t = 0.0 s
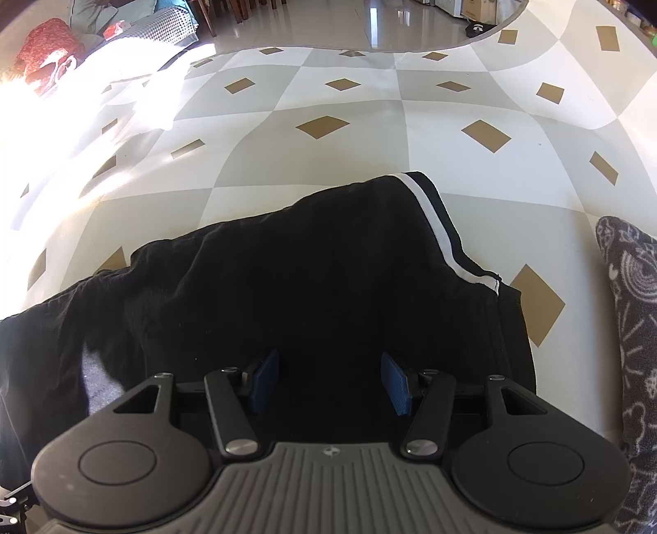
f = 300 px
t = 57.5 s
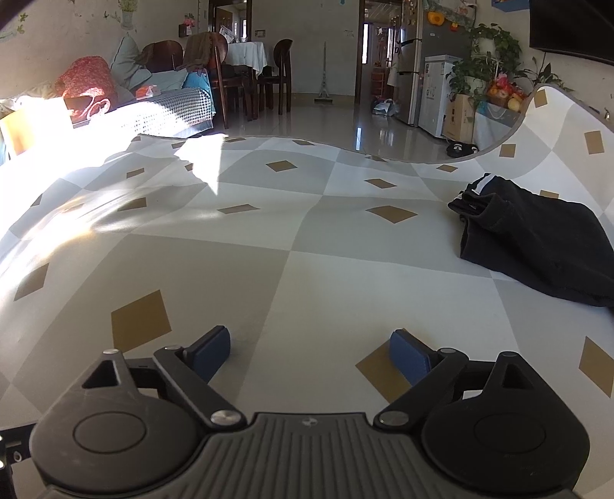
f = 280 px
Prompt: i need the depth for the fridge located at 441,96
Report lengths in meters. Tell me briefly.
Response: Depth: 1.796 m.

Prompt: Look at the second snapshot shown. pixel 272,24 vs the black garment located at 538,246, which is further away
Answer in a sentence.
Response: Pixel 272,24 lies farther out.

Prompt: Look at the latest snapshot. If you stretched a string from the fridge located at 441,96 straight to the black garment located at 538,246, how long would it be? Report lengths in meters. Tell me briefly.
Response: Somewhere around 2.250 m.

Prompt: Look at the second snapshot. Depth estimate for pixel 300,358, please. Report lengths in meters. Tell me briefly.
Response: 0.154 m, roughly.

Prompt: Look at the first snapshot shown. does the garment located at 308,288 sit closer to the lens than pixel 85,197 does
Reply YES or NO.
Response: YES

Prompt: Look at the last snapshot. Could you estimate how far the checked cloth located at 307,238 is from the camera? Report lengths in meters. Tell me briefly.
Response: Close to 0.246 m.

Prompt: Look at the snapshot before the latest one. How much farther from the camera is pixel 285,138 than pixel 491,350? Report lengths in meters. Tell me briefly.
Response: About 0.151 m.

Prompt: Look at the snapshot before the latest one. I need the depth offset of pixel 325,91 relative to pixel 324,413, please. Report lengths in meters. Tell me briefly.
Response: Around 0.259 m, I think.

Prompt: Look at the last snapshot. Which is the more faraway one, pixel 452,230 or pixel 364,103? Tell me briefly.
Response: Pixel 364,103, by depth.

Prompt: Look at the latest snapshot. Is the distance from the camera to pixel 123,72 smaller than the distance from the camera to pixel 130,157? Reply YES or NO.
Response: NO

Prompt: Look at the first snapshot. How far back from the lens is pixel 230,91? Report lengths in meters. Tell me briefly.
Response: Maybe 0.409 m.

